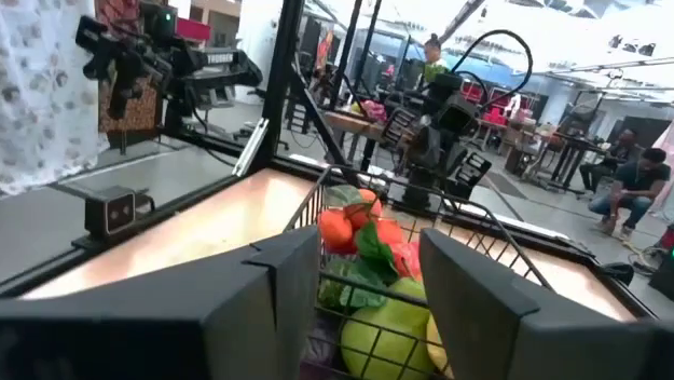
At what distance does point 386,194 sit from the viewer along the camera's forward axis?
76.2cm

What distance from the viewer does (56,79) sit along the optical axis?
7.255 ft

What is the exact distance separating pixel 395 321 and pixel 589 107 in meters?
5.259

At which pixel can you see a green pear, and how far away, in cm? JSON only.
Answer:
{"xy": [383, 336], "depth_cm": 27.1}

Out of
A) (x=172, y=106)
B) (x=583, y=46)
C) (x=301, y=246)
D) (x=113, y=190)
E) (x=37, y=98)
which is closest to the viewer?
(x=301, y=246)

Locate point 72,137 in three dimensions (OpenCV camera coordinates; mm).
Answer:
(-1881, -373, 2451)

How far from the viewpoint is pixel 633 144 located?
13.129 ft

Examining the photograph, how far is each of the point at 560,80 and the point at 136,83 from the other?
5131 millimetres

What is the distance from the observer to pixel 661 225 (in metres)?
3.486

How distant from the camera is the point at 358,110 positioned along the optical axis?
2072 mm

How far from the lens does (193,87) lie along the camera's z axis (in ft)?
2.778

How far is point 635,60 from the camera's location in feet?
13.371

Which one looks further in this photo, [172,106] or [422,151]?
[172,106]

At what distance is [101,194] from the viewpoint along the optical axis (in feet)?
1.304

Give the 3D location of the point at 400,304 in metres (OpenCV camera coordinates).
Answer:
(0.051, 0.092, 0.282)

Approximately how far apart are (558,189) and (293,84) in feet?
16.343

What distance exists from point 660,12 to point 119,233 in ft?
18.505

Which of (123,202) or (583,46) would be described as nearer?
(123,202)
